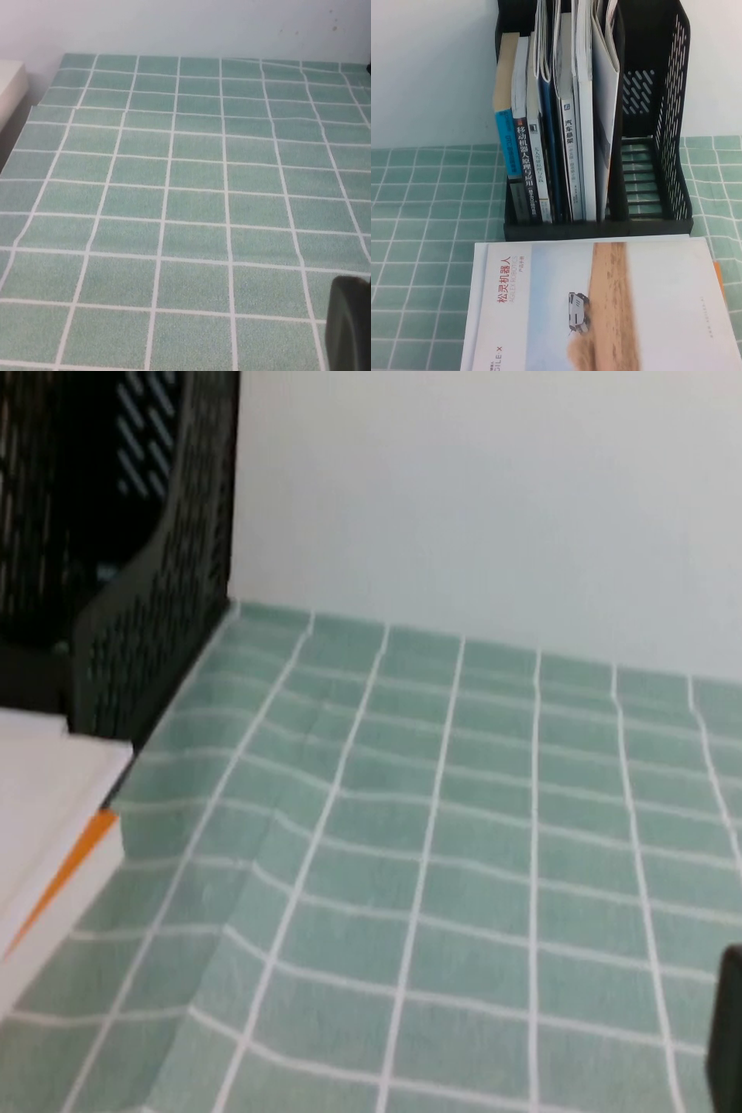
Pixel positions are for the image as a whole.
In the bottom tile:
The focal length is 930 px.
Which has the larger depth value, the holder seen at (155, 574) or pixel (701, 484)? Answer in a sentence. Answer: Of the holder seen at (155, 574) and pixel (701, 484), the more remote from the camera is pixel (701, 484).
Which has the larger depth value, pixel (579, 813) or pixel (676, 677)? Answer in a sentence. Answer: Of pixel (579, 813) and pixel (676, 677), the more remote from the camera is pixel (676, 677).
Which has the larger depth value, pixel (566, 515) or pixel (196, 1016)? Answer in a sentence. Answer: Of pixel (566, 515) and pixel (196, 1016), the more remote from the camera is pixel (566, 515).
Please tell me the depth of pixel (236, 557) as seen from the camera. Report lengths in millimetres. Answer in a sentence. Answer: The depth at pixel (236, 557) is 575 mm.
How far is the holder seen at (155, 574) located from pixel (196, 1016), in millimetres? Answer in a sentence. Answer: The distance separating the holder seen at (155, 574) and pixel (196, 1016) is roughly 197 mm.
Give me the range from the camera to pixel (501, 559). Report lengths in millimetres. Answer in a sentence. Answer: Pixel (501, 559) is at a depth of 559 mm.
